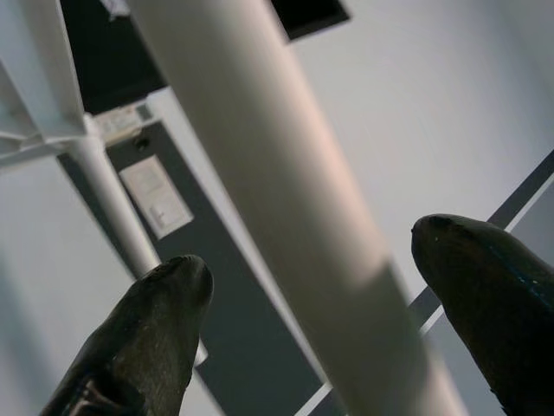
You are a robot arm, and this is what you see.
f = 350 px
[request] If I'm looking through this camera, how far away is the point at (525, 316) (cm)? Roughly is fine. Return JSON.
[reply] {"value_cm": 6}
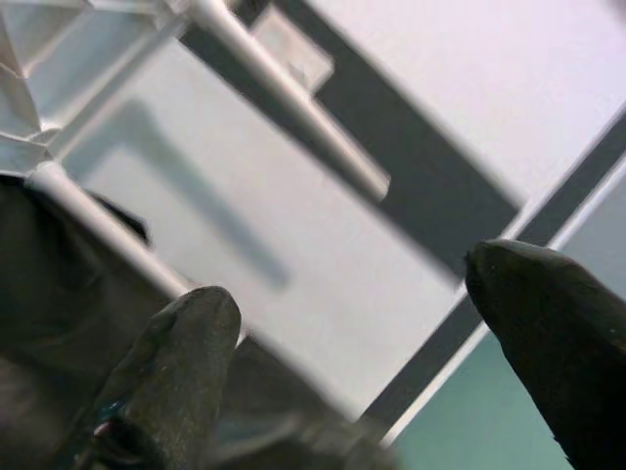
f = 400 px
[request] If I'm looking through this camera, how far away is the point at (576, 392) (cm)? Roughly is fine. Return JSON.
[reply] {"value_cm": 7}
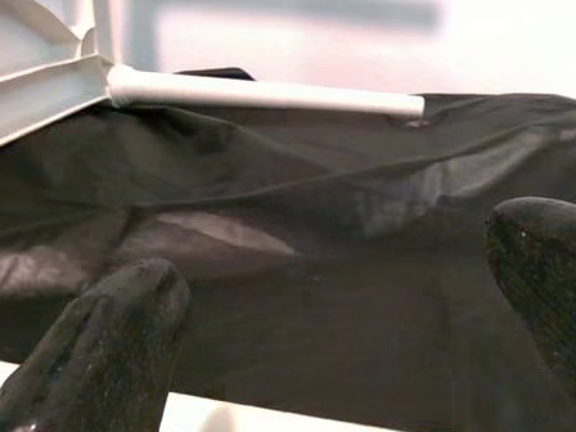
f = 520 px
[request] If I'm looking through this camera, how far away is the point at (100, 94) (cm)? Roughly is fine. Return JSON.
[reply] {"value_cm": 58}
